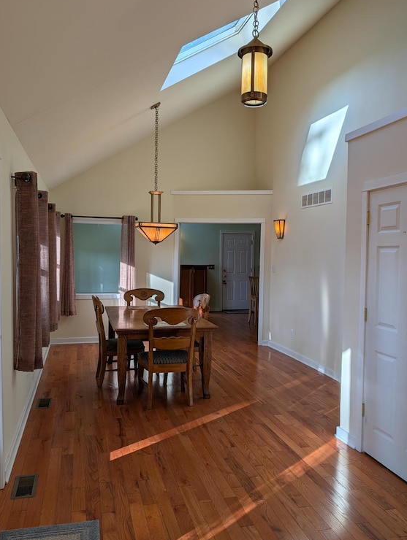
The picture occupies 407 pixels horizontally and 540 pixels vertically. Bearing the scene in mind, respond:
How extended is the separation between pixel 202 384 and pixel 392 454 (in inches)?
81.1

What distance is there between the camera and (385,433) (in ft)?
10.1

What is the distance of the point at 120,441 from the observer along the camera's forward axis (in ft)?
11.4

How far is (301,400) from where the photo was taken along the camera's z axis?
14.8ft

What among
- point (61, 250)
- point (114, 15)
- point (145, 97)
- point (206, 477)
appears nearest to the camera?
point (114, 15)

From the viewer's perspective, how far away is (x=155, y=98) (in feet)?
16.1

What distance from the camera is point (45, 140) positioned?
3838mm

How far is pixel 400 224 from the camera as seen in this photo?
294cm

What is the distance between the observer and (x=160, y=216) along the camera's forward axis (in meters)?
7.26

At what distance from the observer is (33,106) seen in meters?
2.91

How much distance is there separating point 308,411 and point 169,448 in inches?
59.1

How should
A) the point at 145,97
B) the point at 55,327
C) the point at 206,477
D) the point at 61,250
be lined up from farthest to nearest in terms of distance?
the point at 61,250
the point at 55,327
the point at 145,97
the point at 206,477

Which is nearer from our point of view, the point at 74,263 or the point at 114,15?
the point at 114,15

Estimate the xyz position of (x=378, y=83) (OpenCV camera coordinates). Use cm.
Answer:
(187, -199, 464)

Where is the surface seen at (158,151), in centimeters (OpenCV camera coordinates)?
(-75, -200, 738)

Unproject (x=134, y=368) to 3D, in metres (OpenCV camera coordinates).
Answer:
(-0.88, 1.24, 5.57)

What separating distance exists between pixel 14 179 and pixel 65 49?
109cm

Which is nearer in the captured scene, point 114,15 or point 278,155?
point 114,15

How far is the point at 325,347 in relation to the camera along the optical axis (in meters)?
5.53

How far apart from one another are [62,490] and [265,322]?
489 cm

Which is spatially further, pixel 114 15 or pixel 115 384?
pixel 115 384

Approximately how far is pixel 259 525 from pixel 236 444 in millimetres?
1054

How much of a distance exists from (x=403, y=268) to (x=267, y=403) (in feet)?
6.89
